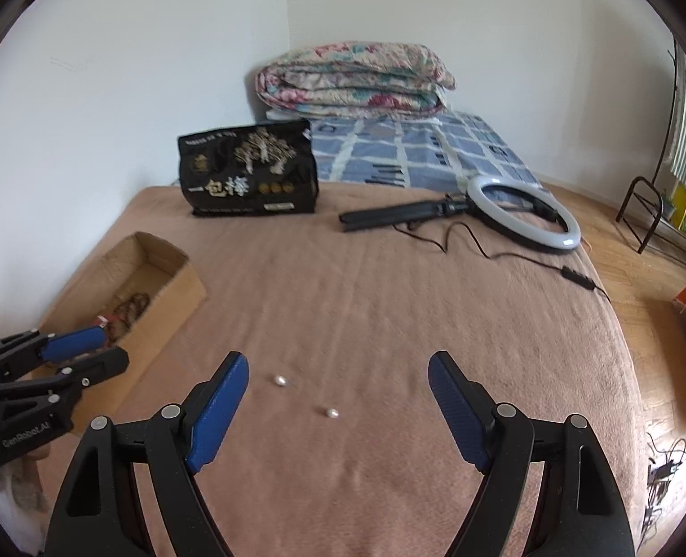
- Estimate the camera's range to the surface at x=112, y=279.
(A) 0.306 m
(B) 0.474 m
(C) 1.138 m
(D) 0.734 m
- (A)
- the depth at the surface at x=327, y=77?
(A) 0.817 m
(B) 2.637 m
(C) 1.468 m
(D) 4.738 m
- (A)
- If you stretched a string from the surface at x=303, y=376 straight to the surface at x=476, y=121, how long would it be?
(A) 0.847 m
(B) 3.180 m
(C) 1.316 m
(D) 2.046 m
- (C)
